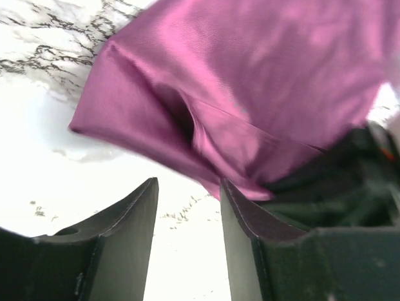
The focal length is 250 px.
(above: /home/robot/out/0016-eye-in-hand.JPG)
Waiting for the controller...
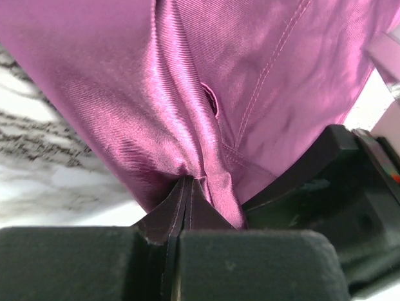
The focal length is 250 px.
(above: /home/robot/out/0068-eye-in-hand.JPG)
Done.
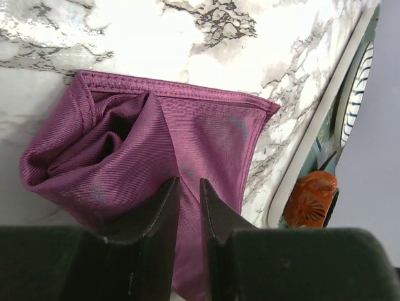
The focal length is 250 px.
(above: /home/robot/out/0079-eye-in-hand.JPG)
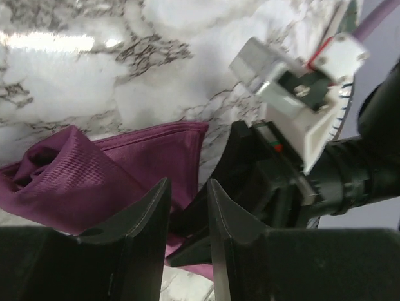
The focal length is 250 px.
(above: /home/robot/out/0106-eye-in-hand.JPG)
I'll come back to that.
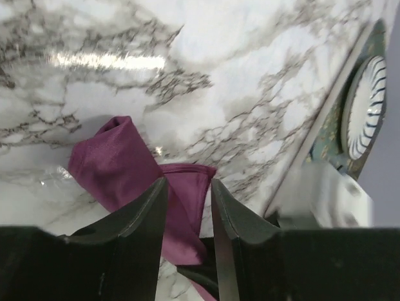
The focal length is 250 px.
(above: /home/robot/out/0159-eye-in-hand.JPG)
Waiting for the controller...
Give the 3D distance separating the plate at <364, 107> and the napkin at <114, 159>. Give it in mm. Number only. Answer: 536
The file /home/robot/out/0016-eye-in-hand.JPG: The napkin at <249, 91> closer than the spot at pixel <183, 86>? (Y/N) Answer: N
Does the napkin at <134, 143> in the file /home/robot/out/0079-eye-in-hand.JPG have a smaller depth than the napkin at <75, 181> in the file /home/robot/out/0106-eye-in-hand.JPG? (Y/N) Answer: Y
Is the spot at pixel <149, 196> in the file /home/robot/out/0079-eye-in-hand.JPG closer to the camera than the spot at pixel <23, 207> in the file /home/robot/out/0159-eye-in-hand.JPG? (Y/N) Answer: Y
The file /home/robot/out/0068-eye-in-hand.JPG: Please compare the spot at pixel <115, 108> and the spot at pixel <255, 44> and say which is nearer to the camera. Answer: spot at pixel <115, 108>
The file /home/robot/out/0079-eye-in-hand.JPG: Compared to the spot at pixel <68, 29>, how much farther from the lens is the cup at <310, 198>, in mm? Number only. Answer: 237
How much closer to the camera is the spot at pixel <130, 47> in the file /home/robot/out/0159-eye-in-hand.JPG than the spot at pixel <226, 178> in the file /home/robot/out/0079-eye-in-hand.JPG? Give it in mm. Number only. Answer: 29
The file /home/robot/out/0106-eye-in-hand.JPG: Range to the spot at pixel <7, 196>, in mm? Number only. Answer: 119
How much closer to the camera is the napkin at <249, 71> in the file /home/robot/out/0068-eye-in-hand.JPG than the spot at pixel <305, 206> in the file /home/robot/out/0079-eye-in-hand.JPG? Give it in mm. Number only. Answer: 180
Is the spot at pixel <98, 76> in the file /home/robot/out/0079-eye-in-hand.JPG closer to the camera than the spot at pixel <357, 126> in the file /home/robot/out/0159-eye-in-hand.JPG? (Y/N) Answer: Y
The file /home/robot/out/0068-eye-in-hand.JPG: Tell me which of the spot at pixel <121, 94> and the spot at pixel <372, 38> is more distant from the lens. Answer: spot at pixel <372, 38>
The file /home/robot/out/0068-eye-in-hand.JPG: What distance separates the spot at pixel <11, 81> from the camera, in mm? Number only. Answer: 80
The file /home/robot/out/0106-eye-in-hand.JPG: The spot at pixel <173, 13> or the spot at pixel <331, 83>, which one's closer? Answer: spot at pixel <331, 83>
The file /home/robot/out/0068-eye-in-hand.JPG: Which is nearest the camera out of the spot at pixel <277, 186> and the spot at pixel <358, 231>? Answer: spot at pixel <358, 231>
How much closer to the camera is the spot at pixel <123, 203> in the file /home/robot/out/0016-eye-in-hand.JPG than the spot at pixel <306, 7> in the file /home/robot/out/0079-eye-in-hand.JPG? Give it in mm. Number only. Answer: 140
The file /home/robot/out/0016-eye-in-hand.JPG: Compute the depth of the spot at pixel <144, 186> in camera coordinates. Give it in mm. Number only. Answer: 125
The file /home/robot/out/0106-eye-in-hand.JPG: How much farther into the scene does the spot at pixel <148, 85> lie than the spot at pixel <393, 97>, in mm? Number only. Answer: 35
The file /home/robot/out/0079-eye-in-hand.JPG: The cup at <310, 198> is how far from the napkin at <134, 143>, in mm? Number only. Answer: 283
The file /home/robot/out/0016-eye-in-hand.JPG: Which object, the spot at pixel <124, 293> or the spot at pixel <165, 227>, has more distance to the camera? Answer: spot at pixel <165, 227>
